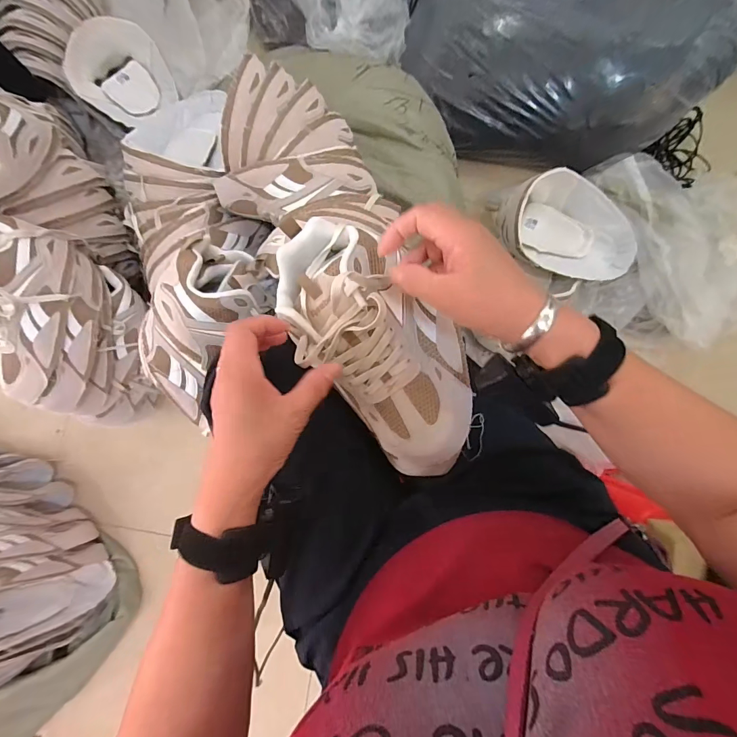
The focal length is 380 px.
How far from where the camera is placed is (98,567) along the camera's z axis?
723 millimetres

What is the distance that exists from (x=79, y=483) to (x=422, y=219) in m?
0.87

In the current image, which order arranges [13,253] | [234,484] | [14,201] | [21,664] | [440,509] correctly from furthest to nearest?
[21,664] → [14,201] → [13,253] → [440,509] → [234,484]

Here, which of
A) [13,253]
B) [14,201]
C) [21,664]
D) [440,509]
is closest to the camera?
[440,509]

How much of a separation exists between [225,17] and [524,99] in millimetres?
656

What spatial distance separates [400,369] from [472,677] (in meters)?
0.23

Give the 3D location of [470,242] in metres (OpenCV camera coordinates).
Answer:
(0.068, -0.084, 0.255)

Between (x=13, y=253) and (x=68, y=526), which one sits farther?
(x=68, y=526)

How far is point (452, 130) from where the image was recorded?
0.74 metres

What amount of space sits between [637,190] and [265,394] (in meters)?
0.76

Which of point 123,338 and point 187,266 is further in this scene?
point 123,338

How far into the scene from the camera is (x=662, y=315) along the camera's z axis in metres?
0.70

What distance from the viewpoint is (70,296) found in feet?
1.66

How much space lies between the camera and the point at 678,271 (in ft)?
2.29

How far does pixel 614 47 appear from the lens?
0.61 metres

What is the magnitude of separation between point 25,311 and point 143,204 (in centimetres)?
21.0

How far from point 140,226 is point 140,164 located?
0.08 metres

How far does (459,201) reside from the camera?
652 millimetres

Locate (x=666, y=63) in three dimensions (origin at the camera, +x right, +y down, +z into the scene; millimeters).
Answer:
(479, -489, 606)

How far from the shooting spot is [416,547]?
0.29 metres

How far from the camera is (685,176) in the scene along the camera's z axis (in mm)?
754

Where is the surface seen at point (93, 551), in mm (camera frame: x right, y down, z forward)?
(-514, 343, 723)

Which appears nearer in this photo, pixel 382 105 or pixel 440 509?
pixel 440 509
